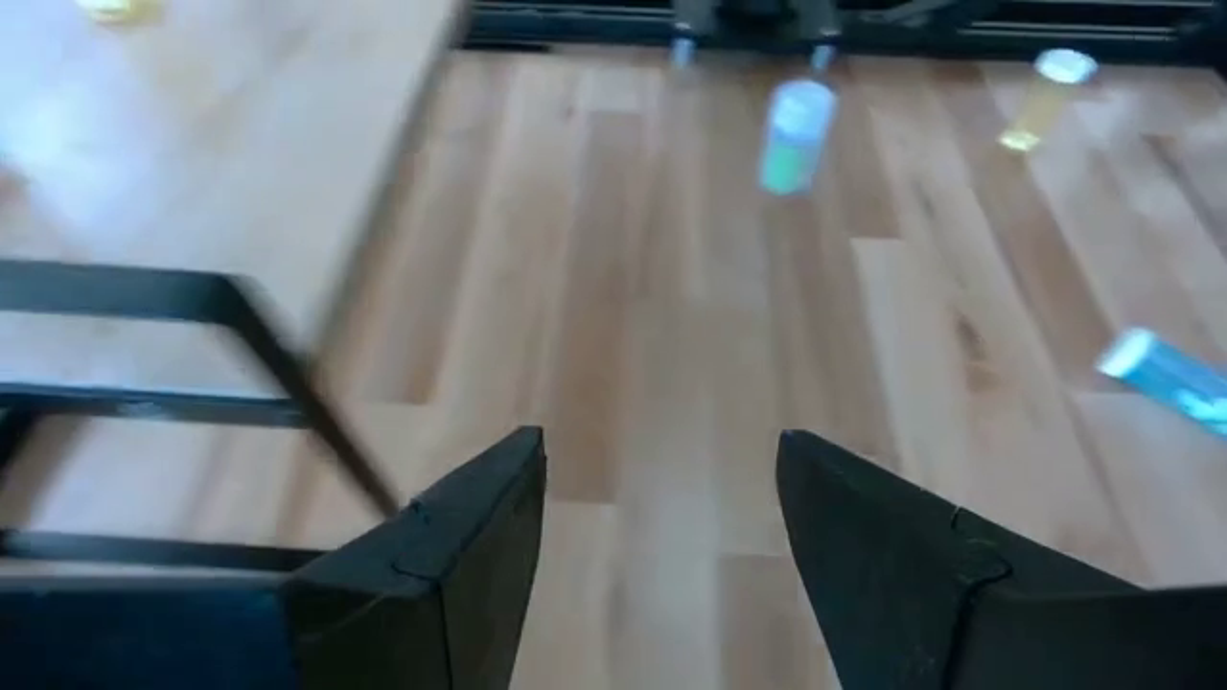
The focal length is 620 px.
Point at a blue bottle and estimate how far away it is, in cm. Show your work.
Pixel: (1139, 361)
Opposite edges: (1161, 401), (1185, 355)
Apparent size = √((1185 − 1161)² + (401 − 355)²) = 52 px
Actual size ≈ 2.4 cm
Distance from the camera = focal length × actual size / apparent size = 620 × 2.4 / 52 = 28.6 cm
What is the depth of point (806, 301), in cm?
33.5
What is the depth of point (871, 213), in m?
0.374
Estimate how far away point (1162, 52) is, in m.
0.462
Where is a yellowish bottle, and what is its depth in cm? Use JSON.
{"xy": [1063, 66], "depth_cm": 36.6}
